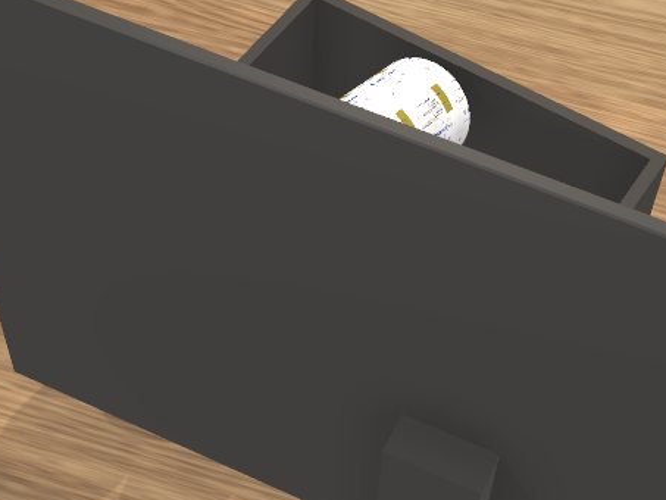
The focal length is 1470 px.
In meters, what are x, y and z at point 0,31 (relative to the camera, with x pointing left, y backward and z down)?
(0.153, -0.675, -0.100)

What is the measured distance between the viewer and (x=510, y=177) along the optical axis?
0.592 metres

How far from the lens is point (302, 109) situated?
0.619 meters

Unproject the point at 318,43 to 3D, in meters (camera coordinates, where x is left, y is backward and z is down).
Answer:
(0.011, -1.145, -0.161)

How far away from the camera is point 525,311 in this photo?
0.654 m

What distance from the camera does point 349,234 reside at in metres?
0.671

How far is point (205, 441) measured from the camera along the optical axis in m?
0.905

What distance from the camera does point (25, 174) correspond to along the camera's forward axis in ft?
2.496

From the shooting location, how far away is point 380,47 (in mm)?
1105

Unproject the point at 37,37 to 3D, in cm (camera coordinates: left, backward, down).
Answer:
(13.4, -66.6, -9.6)

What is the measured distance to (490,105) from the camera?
107.8cm

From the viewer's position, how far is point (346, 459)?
33.01 inches
